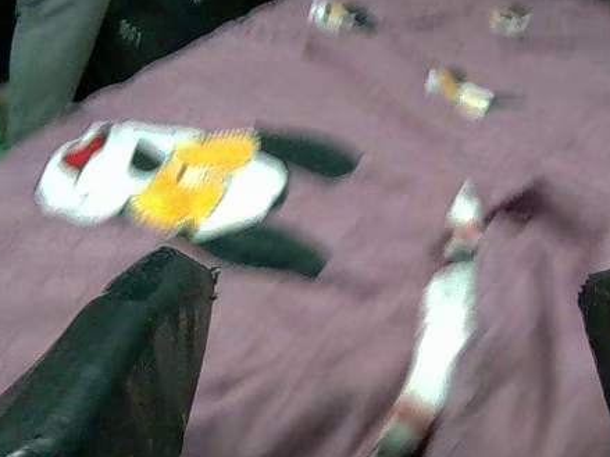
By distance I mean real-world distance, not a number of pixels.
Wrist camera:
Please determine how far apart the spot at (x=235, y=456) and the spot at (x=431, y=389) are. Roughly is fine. It comes to 8 cm.
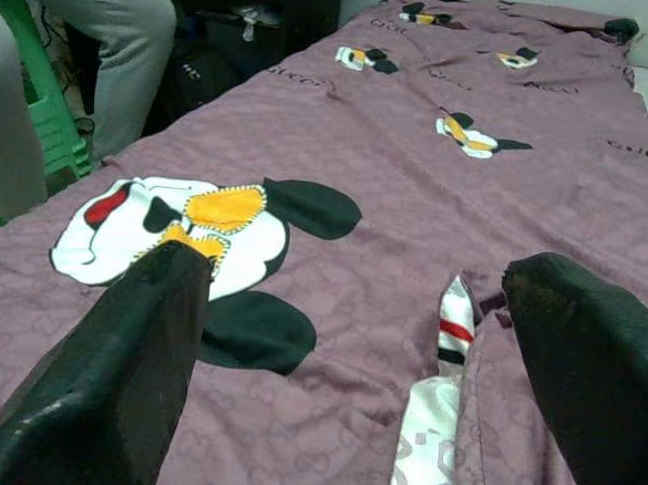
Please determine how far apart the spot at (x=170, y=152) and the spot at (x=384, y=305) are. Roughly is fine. It comes to 30 cm.
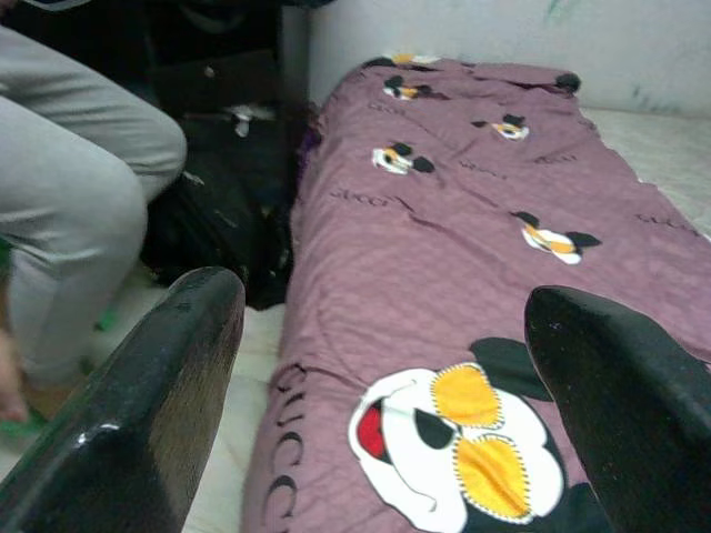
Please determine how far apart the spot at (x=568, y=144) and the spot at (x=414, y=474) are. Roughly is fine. It comes to 87 cm.
